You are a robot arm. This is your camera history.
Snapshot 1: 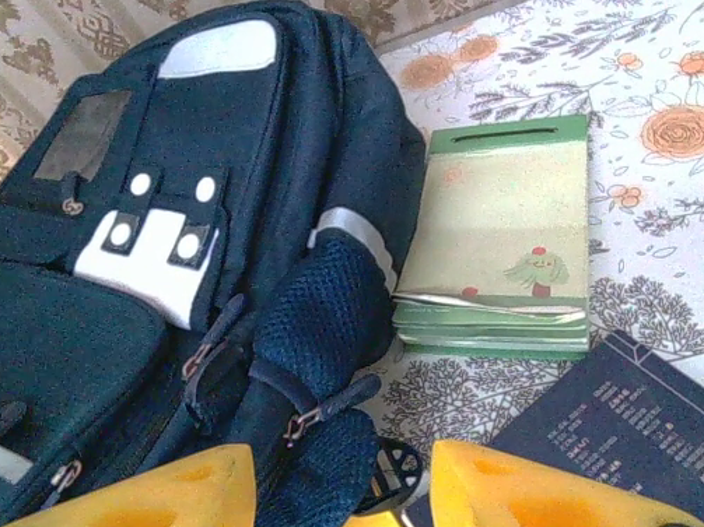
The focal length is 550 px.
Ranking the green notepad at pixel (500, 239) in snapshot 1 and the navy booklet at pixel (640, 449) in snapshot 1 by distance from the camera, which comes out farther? The green notepad
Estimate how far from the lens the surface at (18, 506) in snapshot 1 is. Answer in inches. Approximately 8.1 inches
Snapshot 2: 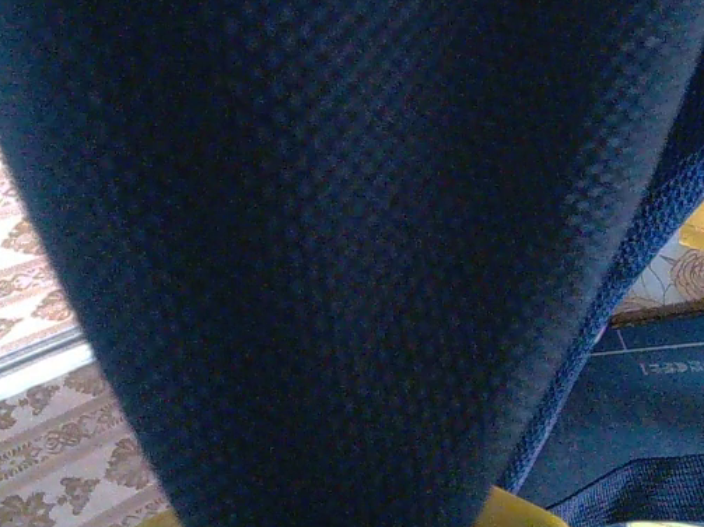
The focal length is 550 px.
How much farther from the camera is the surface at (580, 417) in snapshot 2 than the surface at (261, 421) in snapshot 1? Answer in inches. 1.4 inches
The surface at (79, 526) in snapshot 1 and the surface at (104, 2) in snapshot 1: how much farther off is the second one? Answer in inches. Approximately 14.6 inches
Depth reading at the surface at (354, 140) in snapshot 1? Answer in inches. Approximately 10.6 inches
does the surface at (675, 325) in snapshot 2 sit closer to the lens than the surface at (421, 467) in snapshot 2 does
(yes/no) No
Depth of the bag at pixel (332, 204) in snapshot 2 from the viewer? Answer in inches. Approximately 1.9 inches
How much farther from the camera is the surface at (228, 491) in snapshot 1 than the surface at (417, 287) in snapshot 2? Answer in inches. 0.9 inches
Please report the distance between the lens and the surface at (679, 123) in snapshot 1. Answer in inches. Approximately 12.3 inches
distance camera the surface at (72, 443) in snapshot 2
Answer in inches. Approximately 26.7 inches
